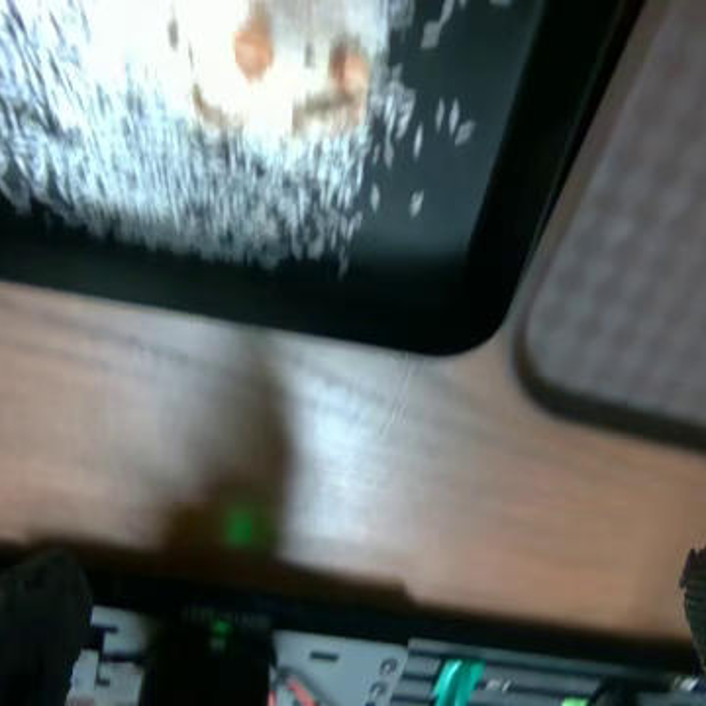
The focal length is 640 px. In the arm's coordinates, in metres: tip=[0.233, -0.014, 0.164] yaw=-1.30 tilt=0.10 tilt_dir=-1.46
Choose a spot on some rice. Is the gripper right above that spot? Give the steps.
Rice: at (142, 118)
Going straight down, the gripper lands at: (336, 237)
Gap right in the image ≈ -0.067 m
Gap up in the image ≈ 0.046 m
Image right, in the arm's axes = (cos(yaw), sin(yaw)) = (cos(-1.30), sin(-1.30)) = (0.267, -0.964)
Image up, in the arm's axes = (-sin(yaw), cos(yaw)) = (0.964, 0.267)
Move = gap right · image right + gap up · image up = -0.067 · (0.267, -0.964) + 0.046 · (0.964, 0.267) = (0.026, 0.077) m
New position = tip + move = (0.233, -0.014) + (0.026, 0.077) = (0.259, 0.063) m
Length of the move = √(0.026² + 0.077²) = 0.081 m
Lined up (within 0.02 m)? 0.081 ≥ 0.02, so no
